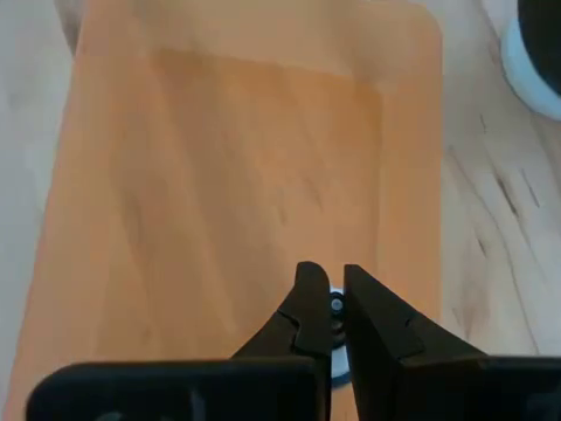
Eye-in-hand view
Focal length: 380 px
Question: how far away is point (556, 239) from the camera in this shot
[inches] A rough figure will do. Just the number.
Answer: 11

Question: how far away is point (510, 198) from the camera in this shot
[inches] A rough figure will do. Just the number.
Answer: 11

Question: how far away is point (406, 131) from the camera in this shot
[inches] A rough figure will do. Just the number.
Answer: 11

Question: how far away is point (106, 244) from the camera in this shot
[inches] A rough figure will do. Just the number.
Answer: 9

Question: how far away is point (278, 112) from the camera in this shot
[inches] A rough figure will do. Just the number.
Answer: 10

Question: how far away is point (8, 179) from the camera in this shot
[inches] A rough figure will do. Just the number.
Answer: 9

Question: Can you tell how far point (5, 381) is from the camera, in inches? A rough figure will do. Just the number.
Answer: 9

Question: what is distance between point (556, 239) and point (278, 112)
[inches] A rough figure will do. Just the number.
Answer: 9

